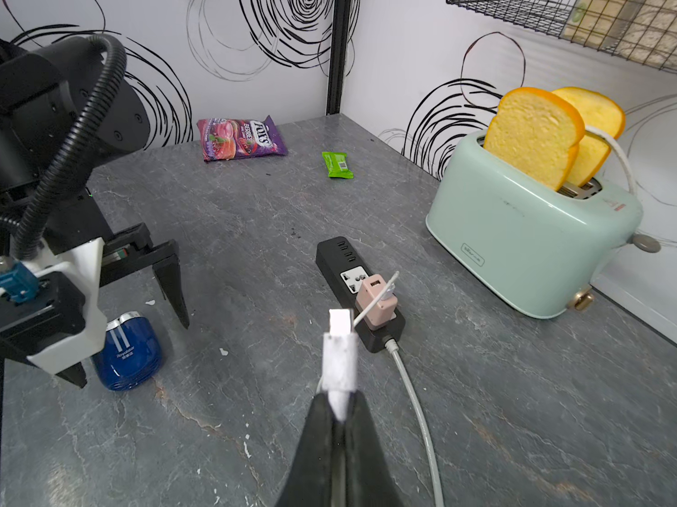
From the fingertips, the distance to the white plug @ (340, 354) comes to 0.018 m.
